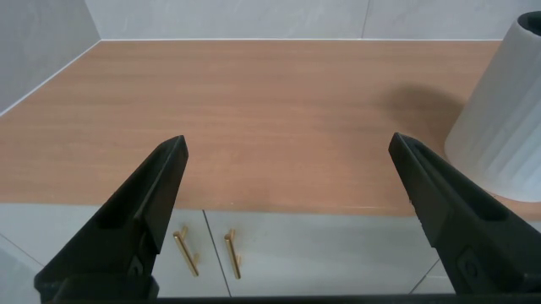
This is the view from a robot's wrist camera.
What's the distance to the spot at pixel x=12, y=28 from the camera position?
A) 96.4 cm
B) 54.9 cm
B
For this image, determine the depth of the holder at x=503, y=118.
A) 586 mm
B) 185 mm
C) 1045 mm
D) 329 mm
D
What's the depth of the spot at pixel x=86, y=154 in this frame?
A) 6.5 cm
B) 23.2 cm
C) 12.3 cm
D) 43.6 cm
D
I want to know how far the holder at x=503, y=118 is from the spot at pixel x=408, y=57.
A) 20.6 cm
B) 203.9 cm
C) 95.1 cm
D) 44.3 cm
D
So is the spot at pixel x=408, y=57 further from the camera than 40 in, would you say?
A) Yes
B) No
B
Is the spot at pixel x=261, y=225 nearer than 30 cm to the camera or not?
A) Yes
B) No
B
